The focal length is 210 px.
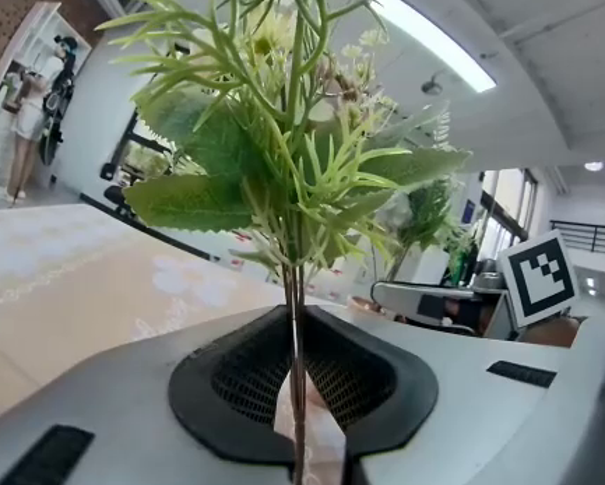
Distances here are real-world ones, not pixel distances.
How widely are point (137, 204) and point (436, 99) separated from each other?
9.955 feet

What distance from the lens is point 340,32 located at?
4.924ft

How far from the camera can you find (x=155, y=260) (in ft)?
1.191

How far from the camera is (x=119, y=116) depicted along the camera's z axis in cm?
190.0

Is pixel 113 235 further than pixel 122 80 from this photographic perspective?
No

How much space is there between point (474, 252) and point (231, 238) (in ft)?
12.982

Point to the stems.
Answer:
(294, 378)

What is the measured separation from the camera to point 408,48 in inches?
54.71

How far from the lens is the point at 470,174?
10.033 ft

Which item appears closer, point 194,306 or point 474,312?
point 474,312

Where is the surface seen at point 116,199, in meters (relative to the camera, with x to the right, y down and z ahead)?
(-1.949, -0.380, 1.727)

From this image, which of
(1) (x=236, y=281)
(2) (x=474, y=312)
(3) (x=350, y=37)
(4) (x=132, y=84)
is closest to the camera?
(2) (x=474, y=312)

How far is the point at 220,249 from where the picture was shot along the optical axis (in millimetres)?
2292

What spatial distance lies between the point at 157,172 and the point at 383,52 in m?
3.124

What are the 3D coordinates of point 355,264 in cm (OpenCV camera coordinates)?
(65.5, 28.5, 261.4)

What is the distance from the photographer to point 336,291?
2.684 metres

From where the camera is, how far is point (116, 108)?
1830 millimetres

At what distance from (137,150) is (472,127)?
453.2 centimetres
